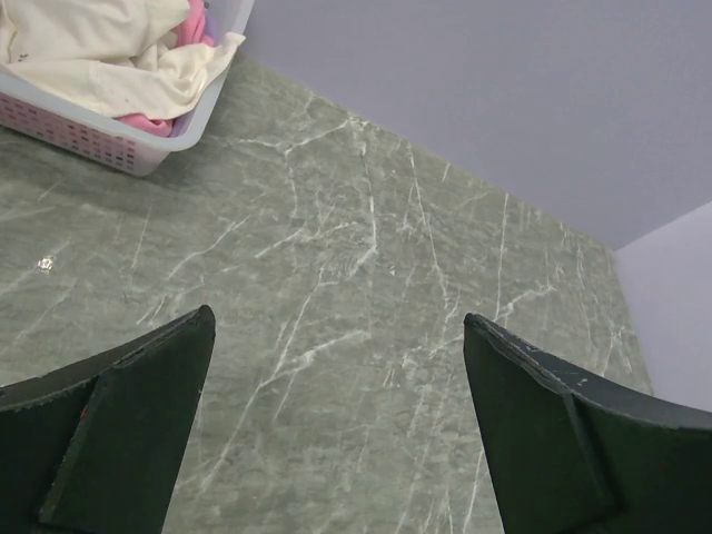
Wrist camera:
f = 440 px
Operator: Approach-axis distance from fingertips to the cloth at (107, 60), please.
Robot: 31.5 centimetres forward.
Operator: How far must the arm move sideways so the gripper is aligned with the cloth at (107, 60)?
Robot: Probably 22.5 centimetres to the left.
